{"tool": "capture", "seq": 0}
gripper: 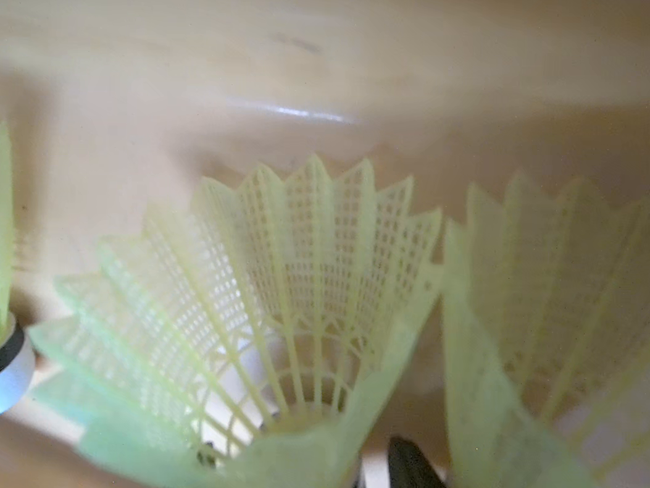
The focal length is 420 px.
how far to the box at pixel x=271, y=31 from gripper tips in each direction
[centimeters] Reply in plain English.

0.4 centimetres left, 8.2 centimetres up and 2.7 centimetres forward to reach the box at pixel x=271, y=31.

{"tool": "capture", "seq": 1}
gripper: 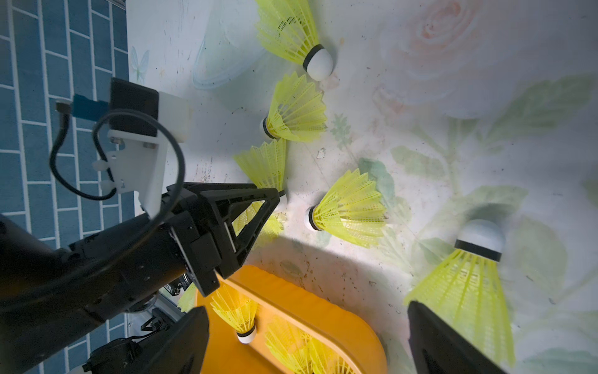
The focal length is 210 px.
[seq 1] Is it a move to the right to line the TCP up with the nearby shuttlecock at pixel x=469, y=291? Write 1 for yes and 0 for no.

1

